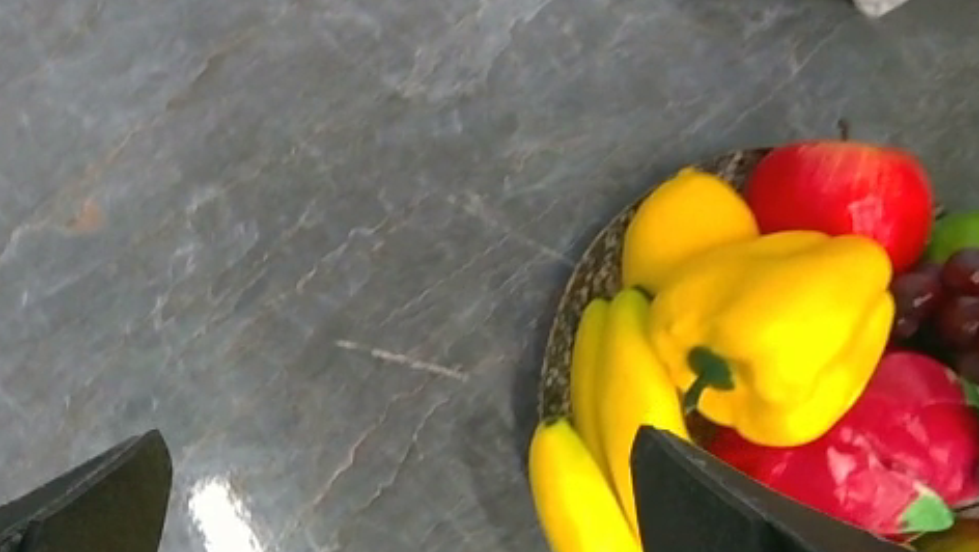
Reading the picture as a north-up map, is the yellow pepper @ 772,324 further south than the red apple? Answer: yes
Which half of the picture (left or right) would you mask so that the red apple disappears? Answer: right
